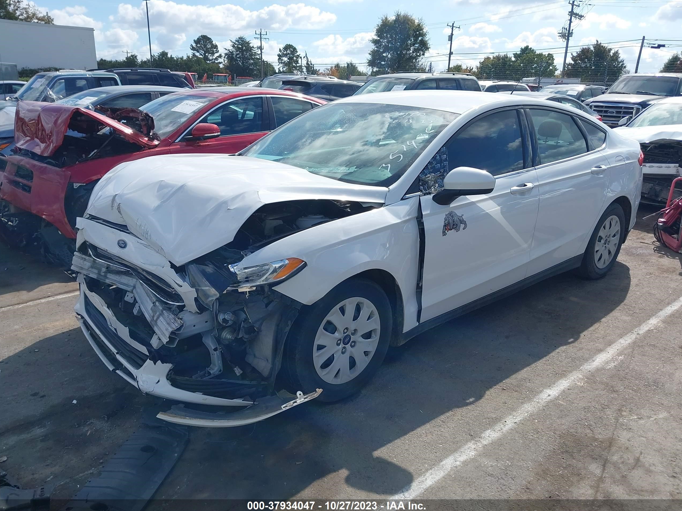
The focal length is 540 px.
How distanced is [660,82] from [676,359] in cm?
1459

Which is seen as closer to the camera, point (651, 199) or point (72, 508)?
point (72, 508)

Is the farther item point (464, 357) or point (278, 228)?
point (464, 357)

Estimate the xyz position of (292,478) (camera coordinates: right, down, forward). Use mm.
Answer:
(-251, 1164, 2811)

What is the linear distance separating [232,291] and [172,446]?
0.95 m

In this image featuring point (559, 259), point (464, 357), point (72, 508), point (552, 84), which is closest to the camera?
point (72, 508)

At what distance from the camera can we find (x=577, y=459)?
3.00 metres

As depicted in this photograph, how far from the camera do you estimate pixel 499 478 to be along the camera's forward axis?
284 cm

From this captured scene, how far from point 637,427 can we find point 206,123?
5.21 meters

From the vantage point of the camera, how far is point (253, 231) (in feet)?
10.7

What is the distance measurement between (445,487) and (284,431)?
972mm

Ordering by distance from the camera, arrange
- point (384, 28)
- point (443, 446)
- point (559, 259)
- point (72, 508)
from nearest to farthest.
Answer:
point (72, 508) < point (443, 446) < point (559, 259) < point (384, 28)

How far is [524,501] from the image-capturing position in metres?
2.69

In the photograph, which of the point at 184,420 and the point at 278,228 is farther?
the point at 278,228

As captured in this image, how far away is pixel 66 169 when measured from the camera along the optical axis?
5.36 metres

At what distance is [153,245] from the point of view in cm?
305

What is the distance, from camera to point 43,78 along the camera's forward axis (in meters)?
12.9

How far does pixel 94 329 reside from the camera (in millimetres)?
3454

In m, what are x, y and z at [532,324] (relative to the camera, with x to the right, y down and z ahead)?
(1.65, 0.59, 4.64)

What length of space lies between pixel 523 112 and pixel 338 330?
2488 millimetres

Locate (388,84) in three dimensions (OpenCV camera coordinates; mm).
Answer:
(1076, -3923, 12341)

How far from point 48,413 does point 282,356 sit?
158 centimetres

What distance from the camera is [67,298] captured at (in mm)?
5090
